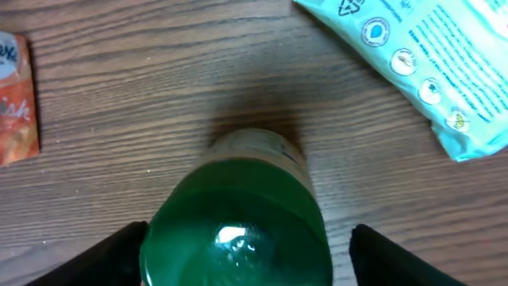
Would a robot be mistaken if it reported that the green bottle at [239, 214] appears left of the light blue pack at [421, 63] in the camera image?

no

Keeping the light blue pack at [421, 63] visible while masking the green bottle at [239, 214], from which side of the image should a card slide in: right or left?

left

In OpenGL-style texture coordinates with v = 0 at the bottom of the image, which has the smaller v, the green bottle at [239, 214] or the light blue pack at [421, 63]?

the green bottle

